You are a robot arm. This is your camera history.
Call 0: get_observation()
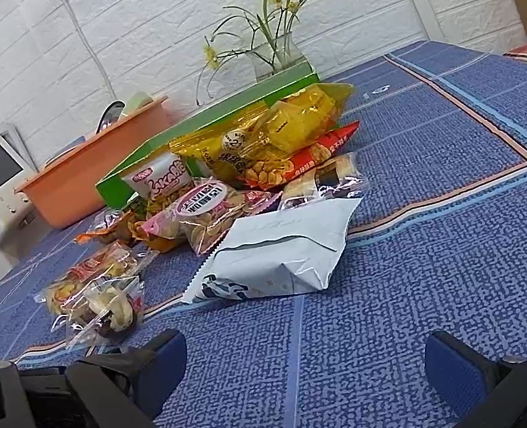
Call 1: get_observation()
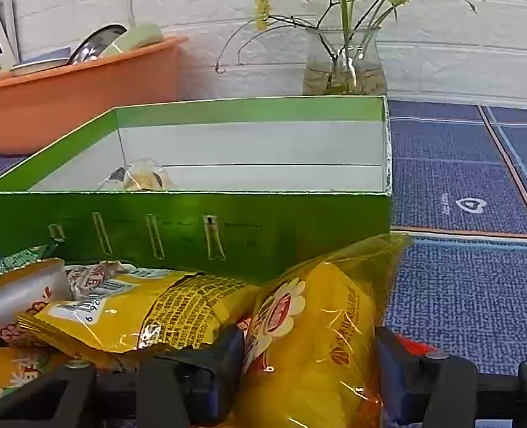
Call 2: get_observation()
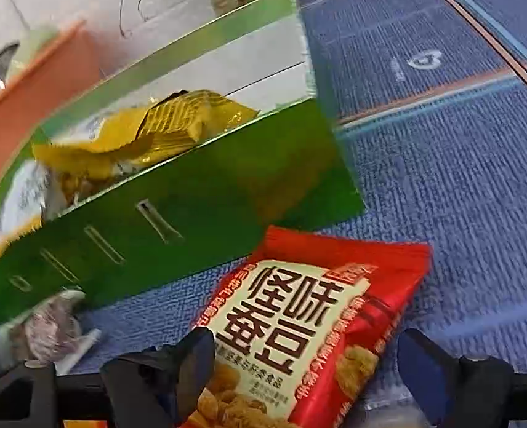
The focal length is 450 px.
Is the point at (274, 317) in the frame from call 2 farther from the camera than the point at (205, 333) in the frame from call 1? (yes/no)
No.
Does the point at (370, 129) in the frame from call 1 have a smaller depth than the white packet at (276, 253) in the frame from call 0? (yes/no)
No.
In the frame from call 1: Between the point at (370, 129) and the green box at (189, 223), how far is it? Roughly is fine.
0.22 m.
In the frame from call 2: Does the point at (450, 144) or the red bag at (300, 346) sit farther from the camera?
The point at (450, 144).
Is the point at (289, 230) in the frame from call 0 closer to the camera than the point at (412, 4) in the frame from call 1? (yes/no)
Yes.
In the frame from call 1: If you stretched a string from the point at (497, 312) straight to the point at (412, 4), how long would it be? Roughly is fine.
0.51 m.
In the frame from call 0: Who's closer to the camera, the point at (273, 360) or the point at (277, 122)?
The point at (273, 360).
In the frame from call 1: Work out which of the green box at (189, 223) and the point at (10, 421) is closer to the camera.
The point at (10, 421).
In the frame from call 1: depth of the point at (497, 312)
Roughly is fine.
0.23 m.
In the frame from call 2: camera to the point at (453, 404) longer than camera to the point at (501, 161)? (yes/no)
No.
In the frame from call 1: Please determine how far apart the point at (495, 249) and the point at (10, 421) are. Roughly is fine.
0.29 m.
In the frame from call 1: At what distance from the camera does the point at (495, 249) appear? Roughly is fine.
0.28 m.
